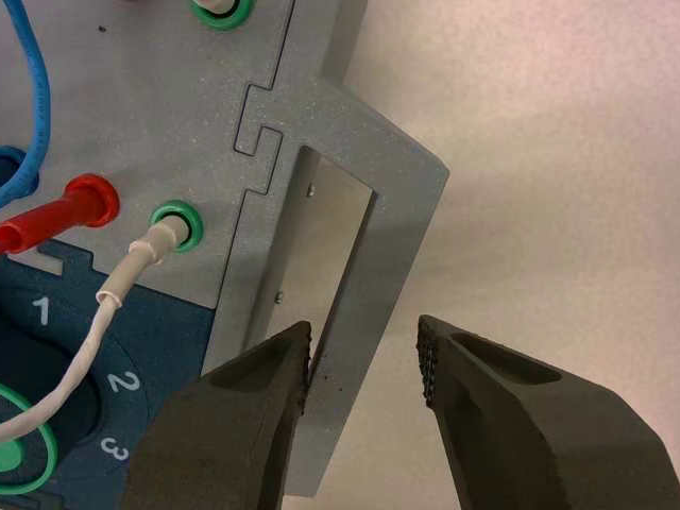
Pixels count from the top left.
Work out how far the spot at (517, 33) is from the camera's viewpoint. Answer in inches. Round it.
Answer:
7 in
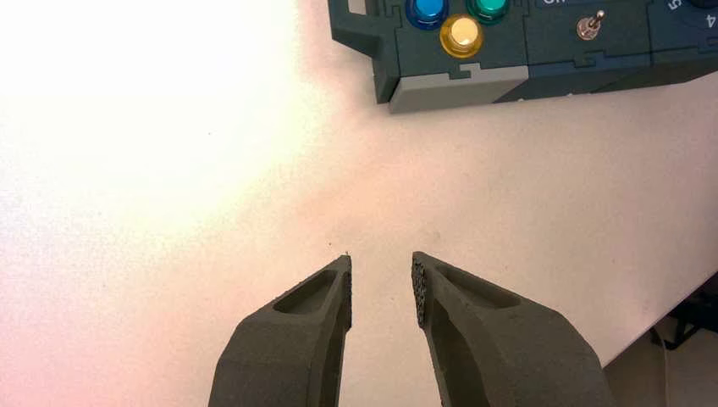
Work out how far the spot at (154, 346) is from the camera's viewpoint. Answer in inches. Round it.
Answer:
14 in
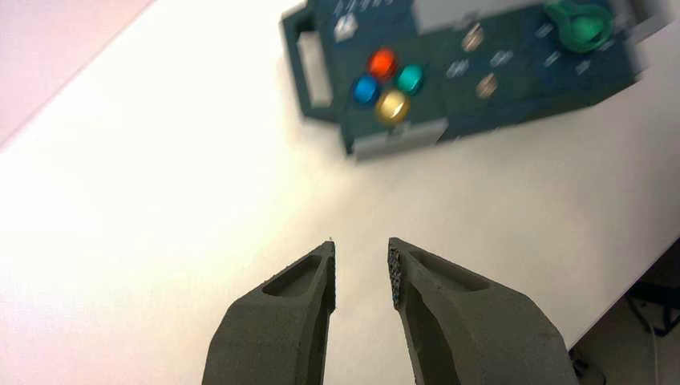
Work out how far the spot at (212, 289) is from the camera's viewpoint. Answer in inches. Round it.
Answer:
18 in
